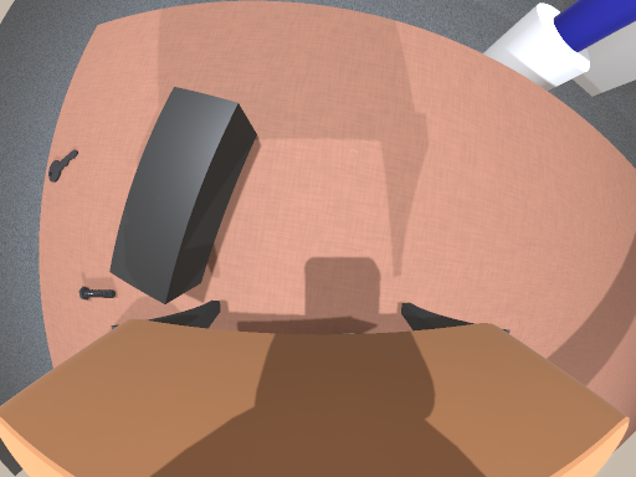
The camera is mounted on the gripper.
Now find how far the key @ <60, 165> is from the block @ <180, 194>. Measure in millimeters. The key @ <60, 165> lies at a distance from the block @ <180, 194> of about 163 millimeters.
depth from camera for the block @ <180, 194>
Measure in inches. The block @ <180, 194> is at a depth of 4.1 inches.
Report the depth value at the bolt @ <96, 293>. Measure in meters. In camera coordinates, the bolt @ <96, 293> has a depth of 0.142 meters.
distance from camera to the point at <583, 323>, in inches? Along the camera's viewing axis, the point at <583, 323> is 6.6 inches out.
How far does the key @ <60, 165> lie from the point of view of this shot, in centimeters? The z-distance from the camera to the key @ <60, 165> is 13.9 centimeters.
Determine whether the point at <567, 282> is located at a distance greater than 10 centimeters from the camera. yes
